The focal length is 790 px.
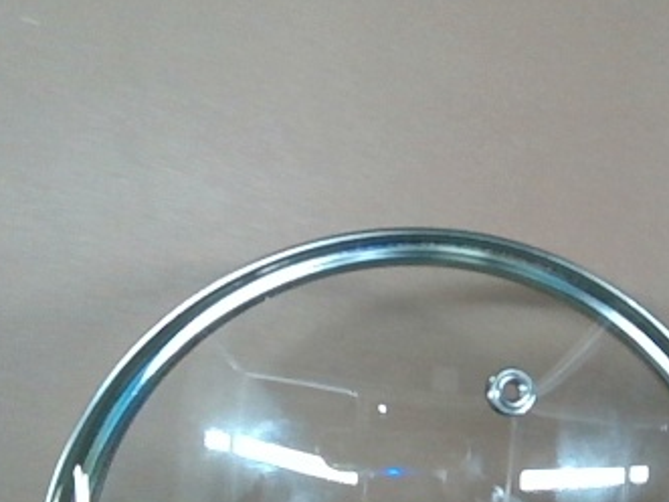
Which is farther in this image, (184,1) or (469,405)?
(184,1)

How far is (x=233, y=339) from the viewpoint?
0.254m

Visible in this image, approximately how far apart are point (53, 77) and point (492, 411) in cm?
18.1

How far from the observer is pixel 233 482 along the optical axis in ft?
0.805

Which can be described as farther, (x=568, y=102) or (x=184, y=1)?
(x=184, y=1)

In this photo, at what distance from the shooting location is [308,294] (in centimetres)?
25.3

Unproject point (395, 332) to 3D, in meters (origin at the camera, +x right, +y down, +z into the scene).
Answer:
(0.019, 0.026, 0.247)

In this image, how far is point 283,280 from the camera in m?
0.202

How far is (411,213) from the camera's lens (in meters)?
0.264

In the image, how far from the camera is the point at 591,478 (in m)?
0.227

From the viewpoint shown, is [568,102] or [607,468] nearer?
[607,468]

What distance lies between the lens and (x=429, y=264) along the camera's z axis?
200mm

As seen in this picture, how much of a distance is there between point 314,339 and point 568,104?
0.114 meters

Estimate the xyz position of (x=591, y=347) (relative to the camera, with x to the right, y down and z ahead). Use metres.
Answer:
(0.080, 0.029, 0.235)

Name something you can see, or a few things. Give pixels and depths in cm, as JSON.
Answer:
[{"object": "lid", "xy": [419, 440], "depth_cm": 23.9}]

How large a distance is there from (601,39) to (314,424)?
0.157 metres

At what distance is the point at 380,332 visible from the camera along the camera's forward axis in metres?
0.247

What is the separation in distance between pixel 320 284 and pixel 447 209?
0.049m
